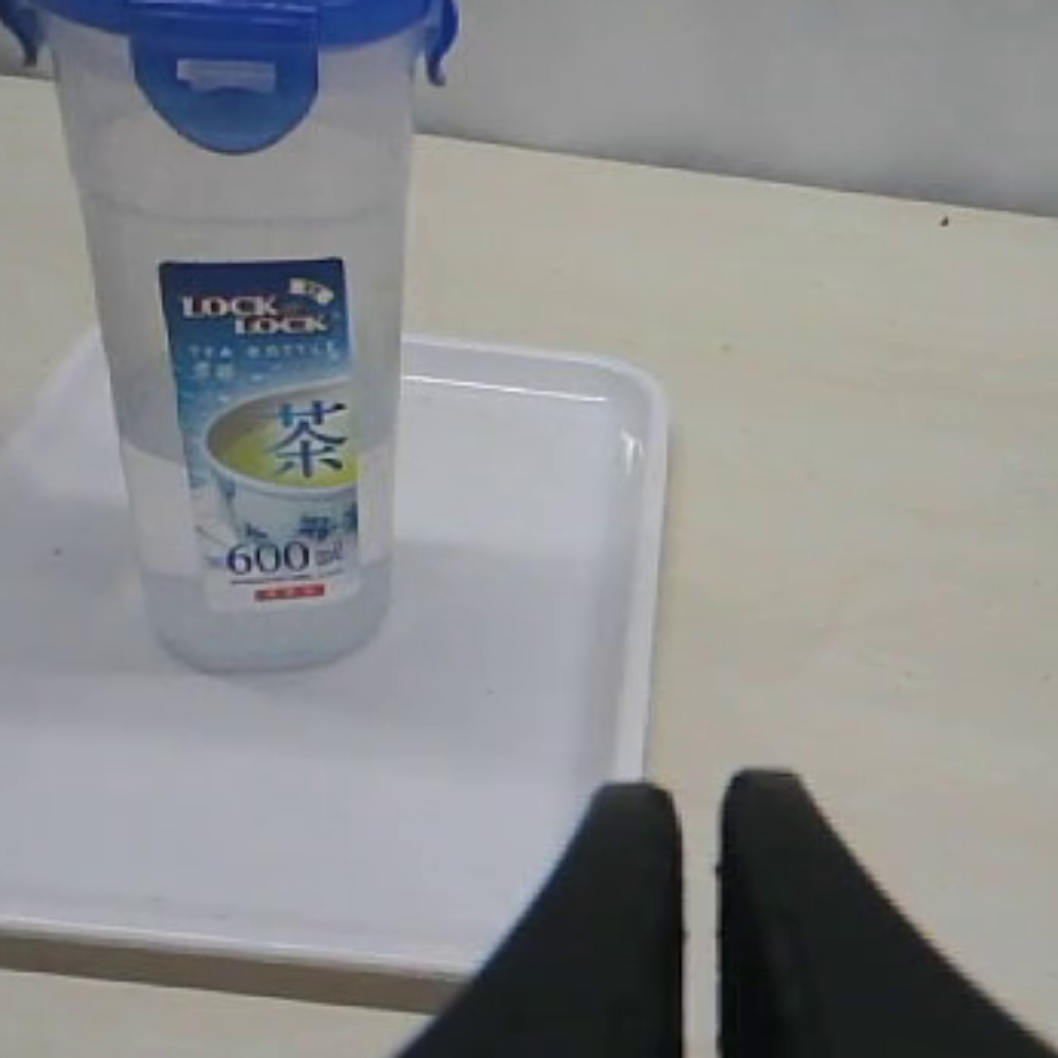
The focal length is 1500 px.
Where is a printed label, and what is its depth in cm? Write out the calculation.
Location: (258, 334)
Opposite edges: (182, 440), (352, 420)
Span in pixels = √((352 - 182)² + (440 - 420)²) = 171 px
Actual span ≈ 3.7 cm
Distance = focal length × actual span / span in pixels = 1500 × 3.7 / 171 = 32.5 cm
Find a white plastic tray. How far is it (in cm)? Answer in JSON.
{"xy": [1, 765], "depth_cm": 35.8}
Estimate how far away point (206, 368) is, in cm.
32.1
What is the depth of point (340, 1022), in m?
0.314
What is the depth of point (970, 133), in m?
0.681
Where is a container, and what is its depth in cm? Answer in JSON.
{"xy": [236, 32], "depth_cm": 26.8}
